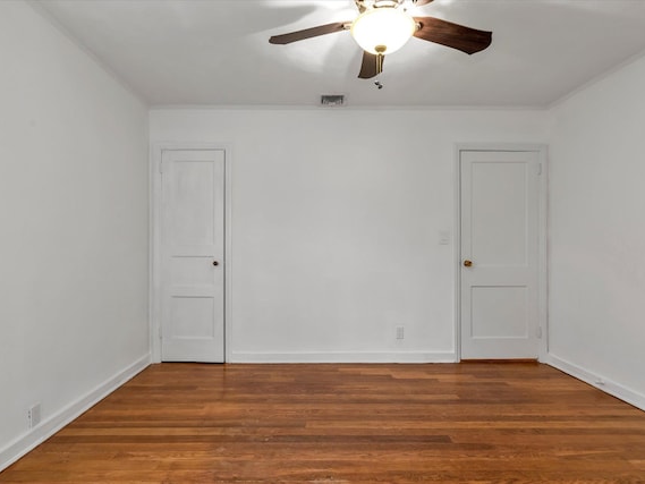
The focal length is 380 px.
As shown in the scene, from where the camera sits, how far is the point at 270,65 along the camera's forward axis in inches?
115

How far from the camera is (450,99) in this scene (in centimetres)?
368

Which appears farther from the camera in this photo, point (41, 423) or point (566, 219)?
point (566, 219)

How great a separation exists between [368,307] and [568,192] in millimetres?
2190

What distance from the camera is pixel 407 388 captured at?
3.18 meters

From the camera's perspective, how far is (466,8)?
2223 mm

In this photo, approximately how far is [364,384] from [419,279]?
4.04ft

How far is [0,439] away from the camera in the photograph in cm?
196

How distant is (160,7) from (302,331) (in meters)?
2.90

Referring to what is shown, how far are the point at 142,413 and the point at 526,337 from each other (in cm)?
360

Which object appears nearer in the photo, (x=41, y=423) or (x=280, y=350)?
(x=41, y=423)

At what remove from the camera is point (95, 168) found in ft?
9.42

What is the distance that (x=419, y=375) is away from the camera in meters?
3.48

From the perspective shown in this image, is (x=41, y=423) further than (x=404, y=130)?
No

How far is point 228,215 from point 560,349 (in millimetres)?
3514

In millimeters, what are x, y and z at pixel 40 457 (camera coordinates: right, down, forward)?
(-1599, 1220, 2106)

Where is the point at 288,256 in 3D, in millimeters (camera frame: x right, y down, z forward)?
(-349, 150, 3839)

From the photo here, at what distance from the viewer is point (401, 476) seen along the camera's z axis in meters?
1.97

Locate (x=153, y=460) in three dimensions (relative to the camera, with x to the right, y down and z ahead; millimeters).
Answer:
(-944, 1221, 2090)

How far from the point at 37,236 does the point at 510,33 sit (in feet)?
10.6

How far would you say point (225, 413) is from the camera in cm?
268
